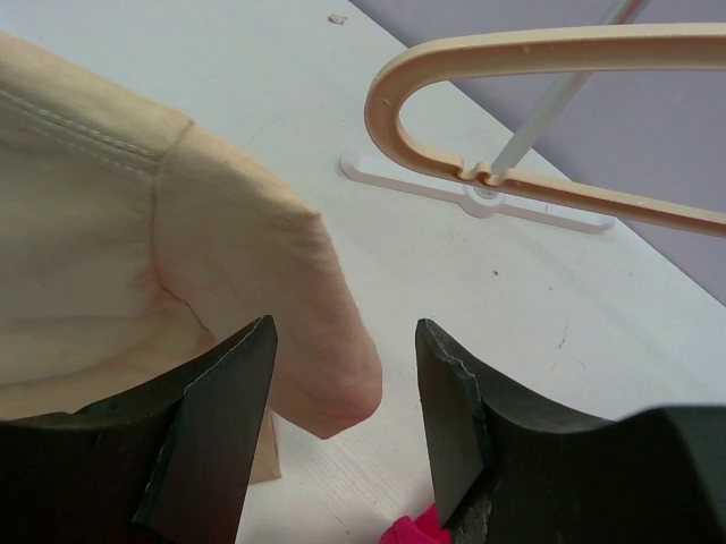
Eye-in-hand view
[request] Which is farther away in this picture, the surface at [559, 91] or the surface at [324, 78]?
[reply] The surface at [324, 78] is more distant.
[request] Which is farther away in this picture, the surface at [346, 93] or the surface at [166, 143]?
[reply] The surface at [346, 93] is more distant.
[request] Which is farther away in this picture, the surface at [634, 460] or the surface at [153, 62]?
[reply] The surface at [153, 62] is more distant.
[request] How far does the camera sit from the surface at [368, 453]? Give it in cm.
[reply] Somewhere near 42.7 centimeters.
